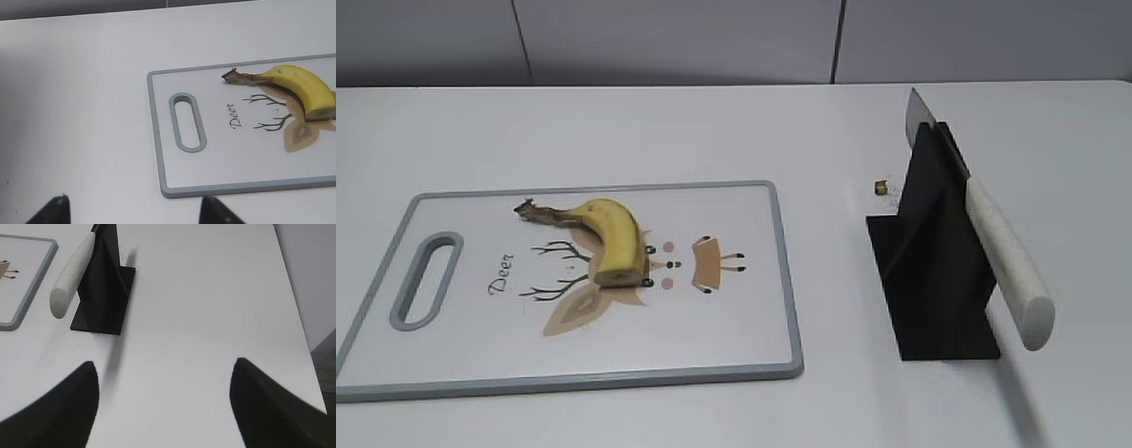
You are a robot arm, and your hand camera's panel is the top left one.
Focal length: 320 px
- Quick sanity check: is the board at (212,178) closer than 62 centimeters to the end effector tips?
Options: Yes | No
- Yes
